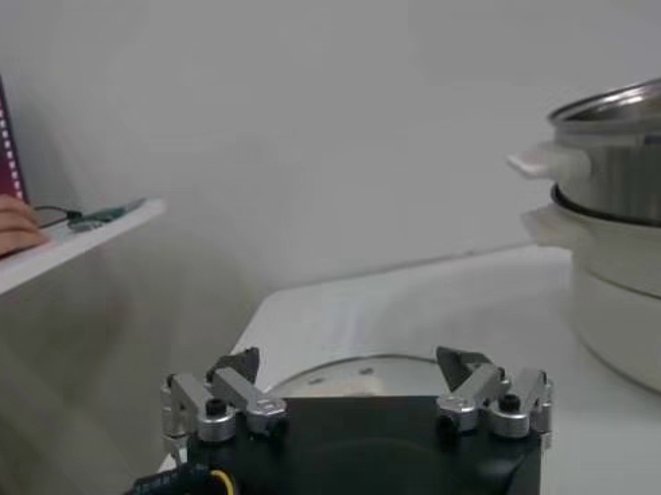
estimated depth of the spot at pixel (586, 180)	13.4 in.
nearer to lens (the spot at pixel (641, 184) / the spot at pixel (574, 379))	The spot at pixel (641, 184).
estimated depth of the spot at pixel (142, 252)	31.9 in.
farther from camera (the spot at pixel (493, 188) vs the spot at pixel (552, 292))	The spot at pixel (493, 188).
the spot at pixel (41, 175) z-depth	31.2 in.
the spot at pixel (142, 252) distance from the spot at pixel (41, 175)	8.9 in.
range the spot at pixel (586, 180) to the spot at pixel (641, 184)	1.9 in.
